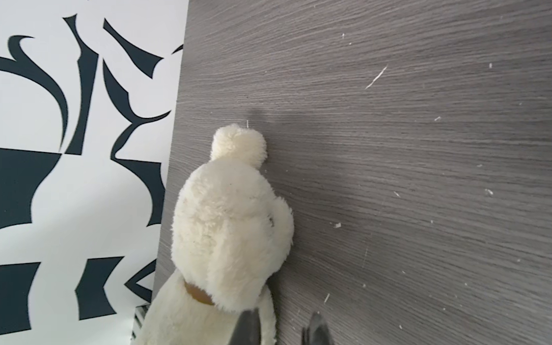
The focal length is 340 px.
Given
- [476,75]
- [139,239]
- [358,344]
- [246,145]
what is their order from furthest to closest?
[139,239]
[246,145]
[358,344]
[476,75]

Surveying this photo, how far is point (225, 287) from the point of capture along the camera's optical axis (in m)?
0.260

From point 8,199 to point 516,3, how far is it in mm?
654

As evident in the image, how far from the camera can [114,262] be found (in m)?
0.640

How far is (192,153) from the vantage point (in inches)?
21.50

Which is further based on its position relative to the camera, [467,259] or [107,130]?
[107,130]

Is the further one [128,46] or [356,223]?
[128,46]

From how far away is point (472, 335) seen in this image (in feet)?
0.664

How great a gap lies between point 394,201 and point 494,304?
8.1cm

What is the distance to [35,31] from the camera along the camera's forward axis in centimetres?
52.3

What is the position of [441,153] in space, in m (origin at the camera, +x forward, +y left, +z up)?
(0.219, -0.109, 0.012)

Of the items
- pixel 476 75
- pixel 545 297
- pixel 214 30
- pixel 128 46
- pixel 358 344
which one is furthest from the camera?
pixel 128 46

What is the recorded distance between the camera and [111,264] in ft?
2.093

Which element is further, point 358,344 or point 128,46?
point 128,46

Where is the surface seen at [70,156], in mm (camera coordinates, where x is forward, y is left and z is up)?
(575, 333, 28)

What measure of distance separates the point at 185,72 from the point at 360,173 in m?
0.423

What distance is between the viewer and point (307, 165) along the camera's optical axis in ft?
1.063

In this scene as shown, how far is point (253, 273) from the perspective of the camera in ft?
0.884

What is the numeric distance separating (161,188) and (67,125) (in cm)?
18.6

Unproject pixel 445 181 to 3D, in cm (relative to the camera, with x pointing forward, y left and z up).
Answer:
(21.7, -11.0, -0.5)

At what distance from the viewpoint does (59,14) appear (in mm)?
536

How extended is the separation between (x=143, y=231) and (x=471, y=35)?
61.5cm

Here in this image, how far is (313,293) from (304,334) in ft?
0.770
